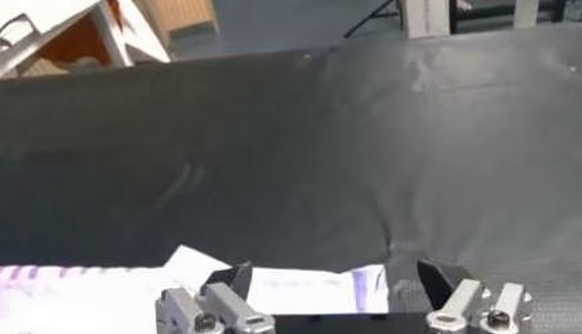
**Question:** Estimate depth: the spot at (x=176, y=133). Measure in m. Number only.
**Answer:** 0.482

**Question:** distance camera the spot at (x=77, y=148)
Measure in m. Number only.
**Answer:** 0.500

**Question:** which of the spot at (x=554, y=161) and the spot at (x=127, y=48) does the camera see from farther away
**Answer:** spot at (x=127, y=48)

**Question:** Please report the distance between the lens and the spot at (x=387, y=114). Measure in m. Number only.
**Answer:** 0.429

**Question:** Tell me the distance between the camera and the spot at (x=548, y=307). Measure in m. Number only.
**Answer:** 0.251

**Question:** How far away from the viewer does the spot at (x=473, y=73) sit (m)? Number only.
**Answer:** 0.450

**Question:** Checking: how far is the spot at (x=548, y=307) from the spot at (x=387, y=114) (m)? Number only.
**Answer:** 0.229

